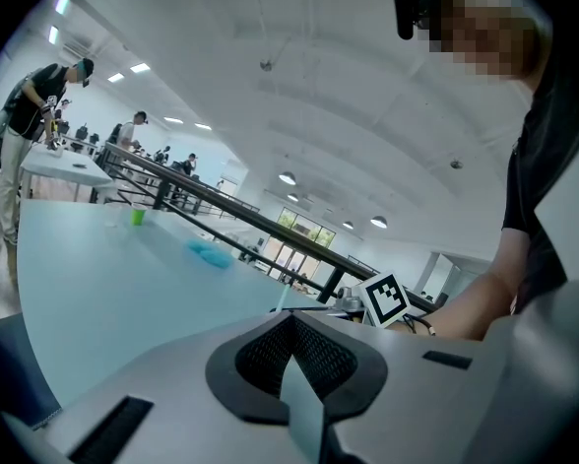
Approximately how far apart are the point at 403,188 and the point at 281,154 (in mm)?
4237

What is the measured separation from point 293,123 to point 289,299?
4.40 metres

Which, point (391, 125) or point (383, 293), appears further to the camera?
point (391, 125)

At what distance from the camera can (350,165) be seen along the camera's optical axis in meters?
4.06

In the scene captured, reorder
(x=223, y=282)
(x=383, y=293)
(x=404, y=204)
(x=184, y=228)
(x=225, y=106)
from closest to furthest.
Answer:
(x=383, y=293) < (x=223, y=282) < (x=184, y=228) < (x=225, y=106) < (x=404, y=204)

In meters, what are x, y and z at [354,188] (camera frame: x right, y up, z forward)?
(2.386, 1.596, 5.079)

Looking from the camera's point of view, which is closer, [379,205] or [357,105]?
[357,105]

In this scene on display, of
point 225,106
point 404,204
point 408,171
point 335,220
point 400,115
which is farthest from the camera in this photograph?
point 335,220

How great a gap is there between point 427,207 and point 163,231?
562.4cm

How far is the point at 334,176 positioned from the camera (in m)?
5.04

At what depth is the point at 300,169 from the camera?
215.76 inches

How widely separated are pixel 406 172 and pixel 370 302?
4350 millimetres

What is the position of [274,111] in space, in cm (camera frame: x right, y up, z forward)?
(-41.3, 323.3, 338.2)

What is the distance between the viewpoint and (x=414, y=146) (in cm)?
225.0

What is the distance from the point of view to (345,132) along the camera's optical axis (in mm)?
3067

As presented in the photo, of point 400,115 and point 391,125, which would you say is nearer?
point 400,115

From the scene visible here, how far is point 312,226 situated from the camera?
627.5cm

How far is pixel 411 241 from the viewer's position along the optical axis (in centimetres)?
381.0

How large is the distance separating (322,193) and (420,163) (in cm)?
373.6

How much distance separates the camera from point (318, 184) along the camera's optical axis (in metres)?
5.83

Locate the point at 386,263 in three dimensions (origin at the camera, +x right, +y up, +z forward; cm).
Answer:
(338.7, -109.0, 459.1)

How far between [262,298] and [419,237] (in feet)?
15.77

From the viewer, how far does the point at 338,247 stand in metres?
6.13
